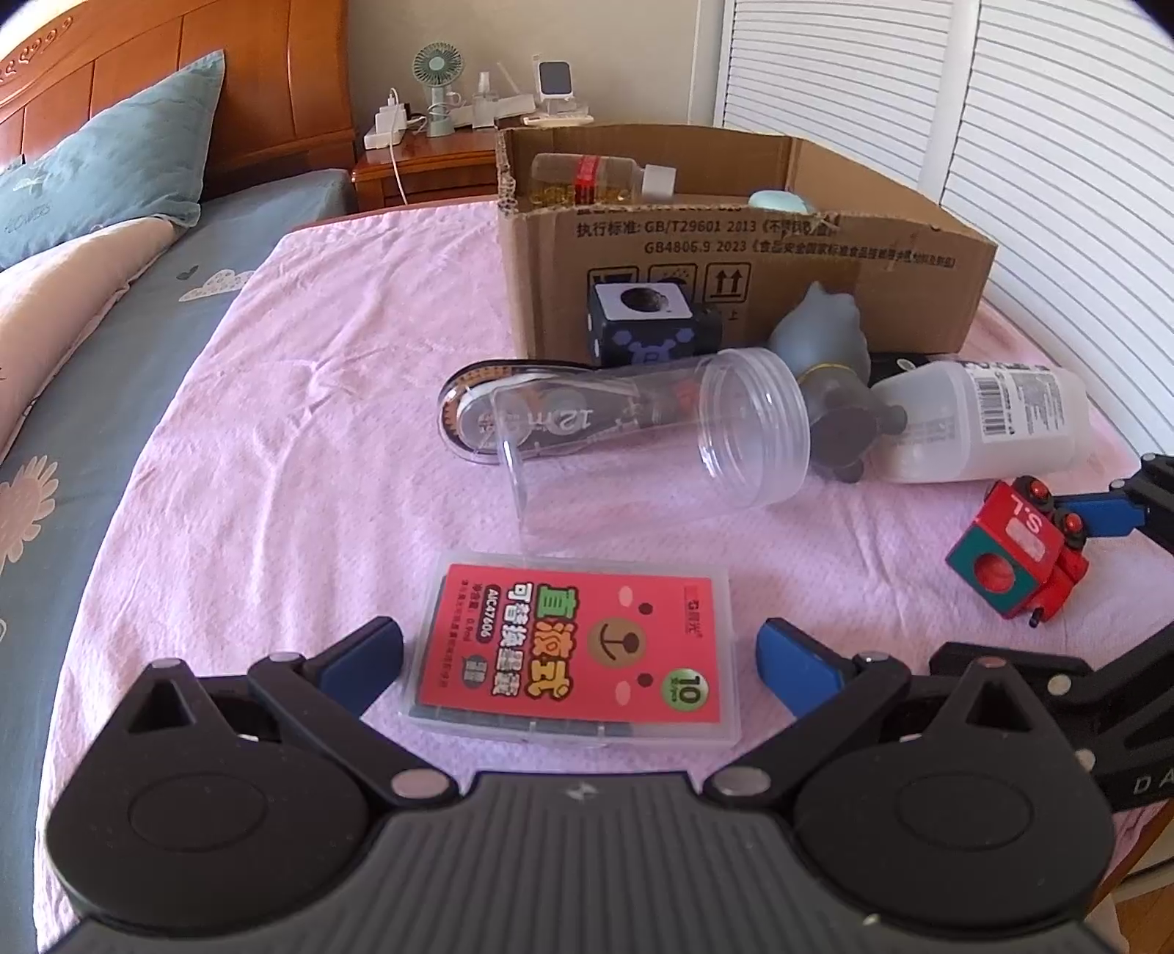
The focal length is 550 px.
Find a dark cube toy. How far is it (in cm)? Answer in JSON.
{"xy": [646, 323], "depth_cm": 18.0}
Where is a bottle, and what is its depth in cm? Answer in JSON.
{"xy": [599, 175], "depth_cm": 29.6}
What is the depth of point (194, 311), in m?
0.47
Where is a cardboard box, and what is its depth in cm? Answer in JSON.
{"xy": [742, 249], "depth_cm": 19.4}
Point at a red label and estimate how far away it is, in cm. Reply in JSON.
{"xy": [577, 652], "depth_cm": 13.8}
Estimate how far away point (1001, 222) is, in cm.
42.3
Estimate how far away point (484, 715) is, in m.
0.13
